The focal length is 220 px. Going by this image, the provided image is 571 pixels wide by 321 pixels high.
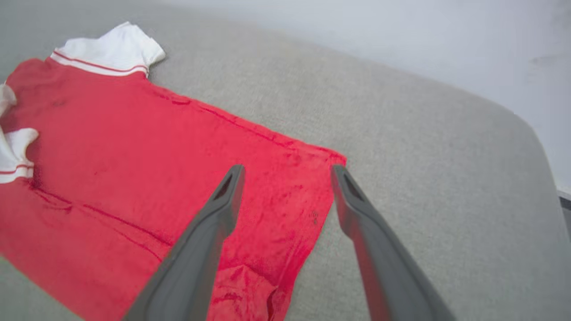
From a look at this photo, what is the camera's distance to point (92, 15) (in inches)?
15.75

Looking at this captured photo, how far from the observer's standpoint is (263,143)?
0.253 m

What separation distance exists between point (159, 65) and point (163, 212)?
9.00 inches

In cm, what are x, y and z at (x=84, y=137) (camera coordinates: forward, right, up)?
(24.9, -23.4, 2.4)

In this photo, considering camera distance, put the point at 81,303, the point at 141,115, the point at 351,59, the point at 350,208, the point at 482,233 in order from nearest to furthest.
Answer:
1. the point at 350,208
2. the point at 81,303
3. the point at 482,233
4. the point at 141,115
5. the point at 351,59

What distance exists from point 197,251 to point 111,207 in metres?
0.210

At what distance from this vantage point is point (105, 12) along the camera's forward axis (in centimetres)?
41.0

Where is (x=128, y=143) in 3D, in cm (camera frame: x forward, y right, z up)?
(24.6, -17.7, 1.7)

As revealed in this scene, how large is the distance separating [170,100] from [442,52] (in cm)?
53.9

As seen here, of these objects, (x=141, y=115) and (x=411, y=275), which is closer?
(x=411, y=275)

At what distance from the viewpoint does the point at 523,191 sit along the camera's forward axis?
25.6 centimetres

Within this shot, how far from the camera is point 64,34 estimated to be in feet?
1.176

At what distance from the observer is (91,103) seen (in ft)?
0.901

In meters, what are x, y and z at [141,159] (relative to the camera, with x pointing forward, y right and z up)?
(0.237, -0.156, -0.001)

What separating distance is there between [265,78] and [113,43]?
0.256 meters

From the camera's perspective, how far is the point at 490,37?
0.398 meters

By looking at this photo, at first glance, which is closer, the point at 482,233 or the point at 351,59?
the point at 482,233

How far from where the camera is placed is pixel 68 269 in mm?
192

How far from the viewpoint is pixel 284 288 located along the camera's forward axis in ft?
0.616

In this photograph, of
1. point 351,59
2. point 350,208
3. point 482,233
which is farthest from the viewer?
point 351,59

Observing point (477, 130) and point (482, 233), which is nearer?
point (482, 233)

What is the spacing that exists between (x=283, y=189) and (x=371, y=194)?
94 millimetres

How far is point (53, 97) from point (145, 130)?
0.513 feet
